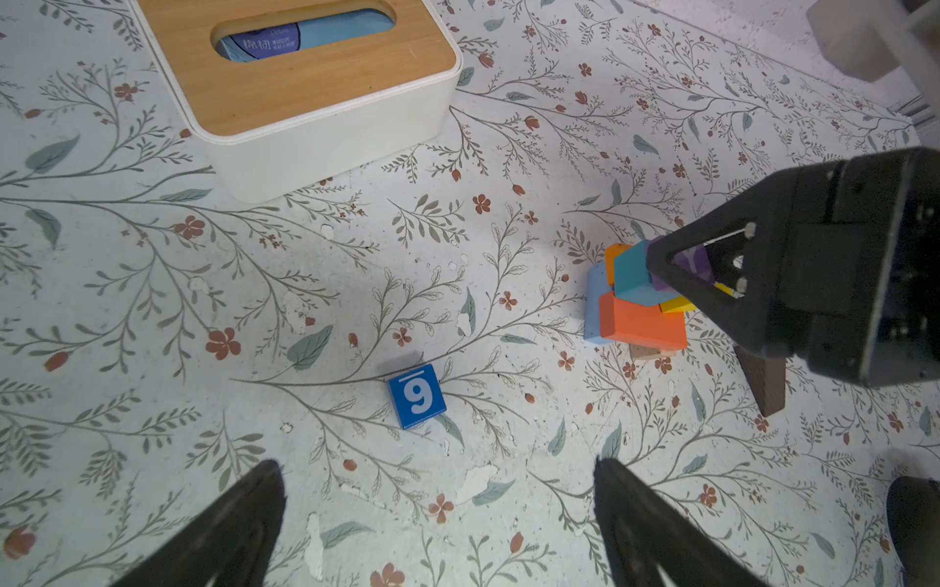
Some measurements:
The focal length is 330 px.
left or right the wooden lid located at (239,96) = Left.
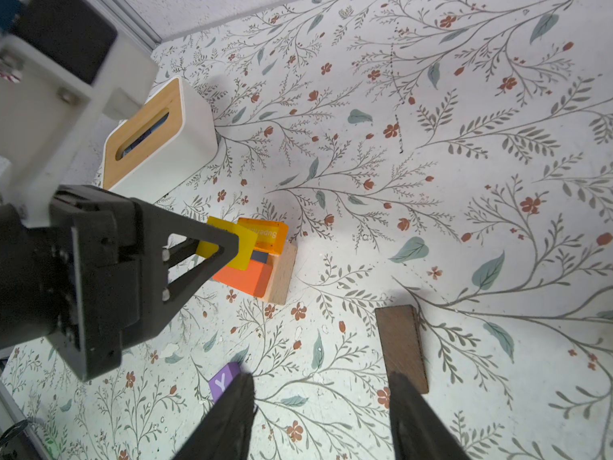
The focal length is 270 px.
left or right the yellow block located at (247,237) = Left.
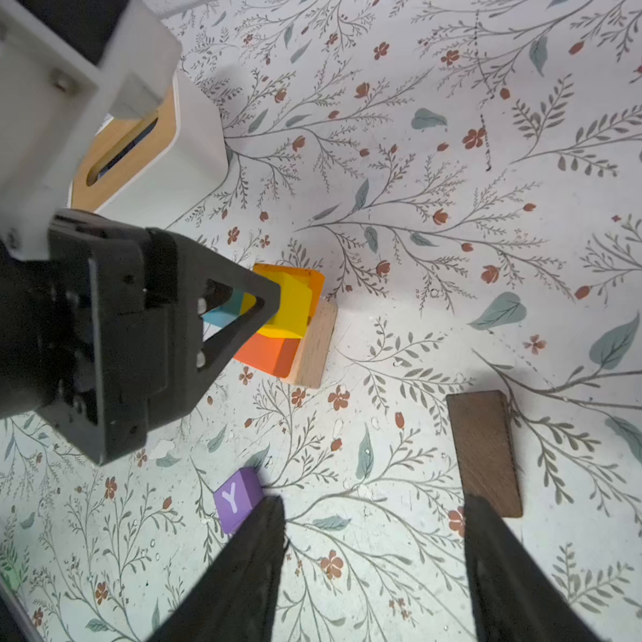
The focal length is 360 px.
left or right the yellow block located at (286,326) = Left.
